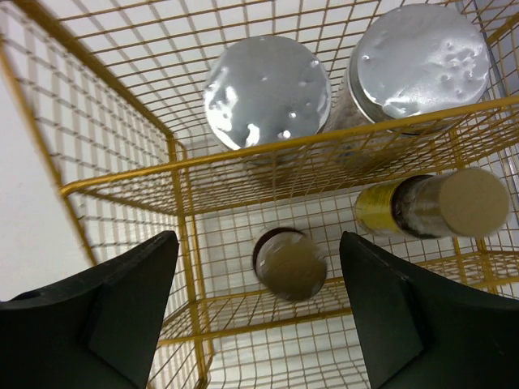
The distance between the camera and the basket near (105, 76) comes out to 18.1 cm.
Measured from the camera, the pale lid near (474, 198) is 12.7 cm away.
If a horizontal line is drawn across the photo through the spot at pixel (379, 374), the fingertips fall above it.
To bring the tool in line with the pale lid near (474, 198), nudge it right.
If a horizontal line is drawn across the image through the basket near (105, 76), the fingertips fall below it.
